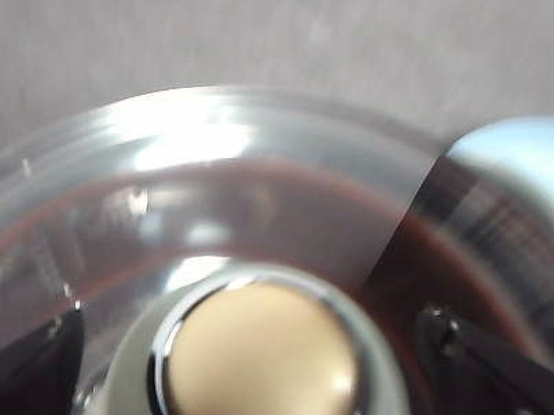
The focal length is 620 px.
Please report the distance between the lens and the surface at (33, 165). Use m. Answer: About 0.207 m from the camera.
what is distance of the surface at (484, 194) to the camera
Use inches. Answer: About 9.0 in.
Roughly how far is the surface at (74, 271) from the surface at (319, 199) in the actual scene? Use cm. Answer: Approximately 9.7 cm.
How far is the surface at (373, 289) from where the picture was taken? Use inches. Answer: That's 9.9 in.
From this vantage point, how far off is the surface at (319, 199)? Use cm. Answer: About 23.9 cm from the camera.
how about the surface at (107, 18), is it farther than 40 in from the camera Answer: no
